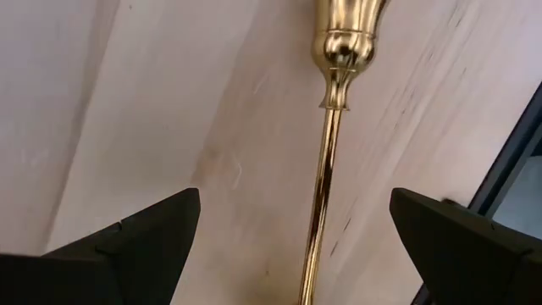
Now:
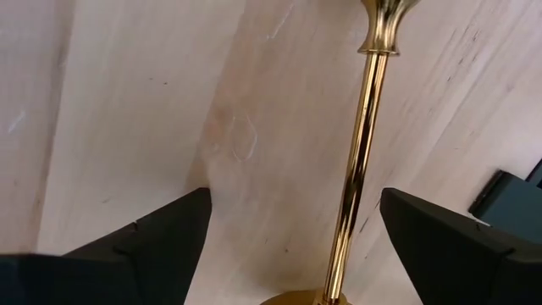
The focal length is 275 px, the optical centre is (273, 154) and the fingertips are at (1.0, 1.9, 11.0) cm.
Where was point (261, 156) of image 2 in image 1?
[243, 188]
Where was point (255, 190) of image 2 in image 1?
[238, 217]
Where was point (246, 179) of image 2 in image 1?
[231, 206]
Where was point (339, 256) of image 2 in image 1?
[310, 267]
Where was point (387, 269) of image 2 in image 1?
[359, 289]
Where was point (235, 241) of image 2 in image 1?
[221, 262]
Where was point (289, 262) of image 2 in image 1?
[269, 283]
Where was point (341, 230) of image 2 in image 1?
[311, 245]
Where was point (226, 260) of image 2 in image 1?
[212, 279]
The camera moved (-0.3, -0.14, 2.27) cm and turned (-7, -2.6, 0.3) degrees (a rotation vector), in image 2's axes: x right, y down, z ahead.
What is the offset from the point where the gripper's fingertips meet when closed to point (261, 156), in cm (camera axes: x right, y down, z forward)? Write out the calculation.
In image 1: (243, 188)
Lens distortion: small
With the camera's turn undone = (243, 188) rotated by (7, 2.6, -0.3) degrees = (256, 154)
Shift in x = 256 − 261 = -5 px, too small to triangulate
Depth by eye ≈ 10.7 cm
Right of the camera = (x − centre x) × depth / focal length = (261 − 273) × 10.7 / 275 = -0.5 cm
Down from the camera = (y − centre y) × depth / focal length = (156 − 154) × 10.7 / 275 = 0.1 cm
From the fingertips = (right, down, depth) − fingertips = (-0.5, 0.1, 10.7) − (1.0, 1.9, 11.0) = (-1.5, -1.8, -0.3) cm
Between the fingers? no
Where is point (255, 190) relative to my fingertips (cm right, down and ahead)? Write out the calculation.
In image 1: (238, 217)
Lens distortion: small
With the camera's turn undone = (238, 217) rotated by (7, 2.6, -0.3) degrees = (251, 182)
Shift in y = 182 − 190 = -8 px, too small to triangulate
Depth by eye ≈ 11.2 cm
Right of the camera = (x − centre x) × depth / focal length = (255 − 273) × 11.2 / 275 = -0.7 cm
Down from the camera = (y − centre y) × depth / focal length = (190 − 154) × 11.2 / 275 = 1.5 cm
From the fingertips = (right, down, depth) − fingertips = (-0.7, 1.5, 11.2) − (1.0, 1.9, 11.0) = (-1.7, -0.4, 0.2) cm
Between the fingers? yes
